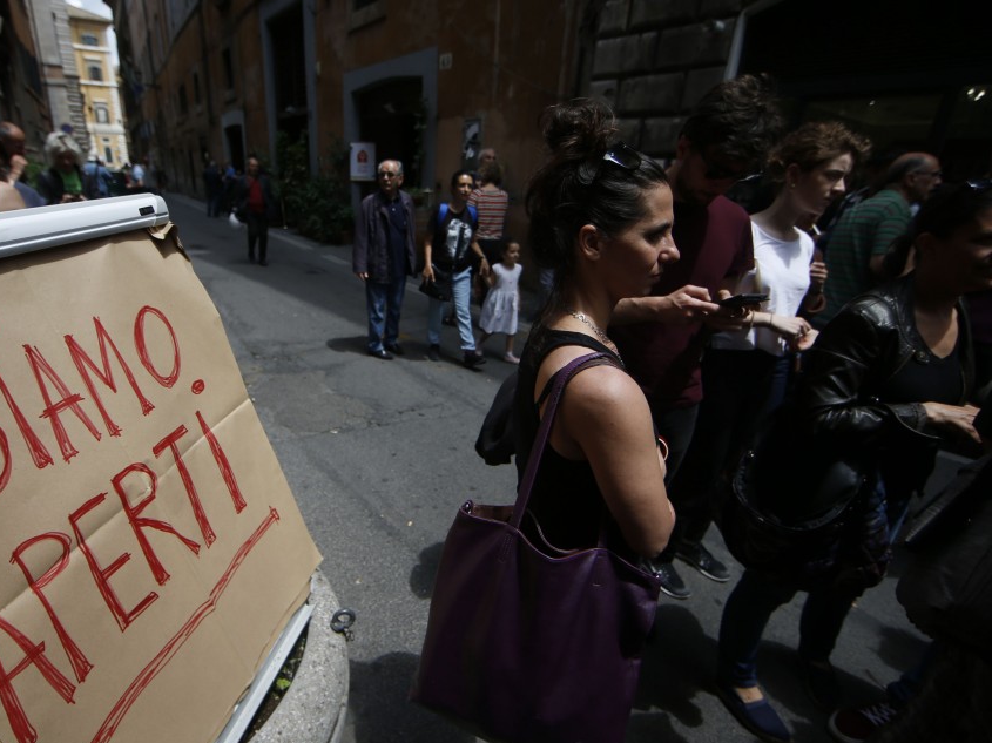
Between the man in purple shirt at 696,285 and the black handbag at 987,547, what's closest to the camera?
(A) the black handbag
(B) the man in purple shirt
A
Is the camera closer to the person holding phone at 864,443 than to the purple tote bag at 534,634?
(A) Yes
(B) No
B
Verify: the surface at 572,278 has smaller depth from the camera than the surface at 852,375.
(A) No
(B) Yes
B
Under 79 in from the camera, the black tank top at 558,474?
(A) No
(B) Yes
B
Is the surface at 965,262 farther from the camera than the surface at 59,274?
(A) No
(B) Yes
B
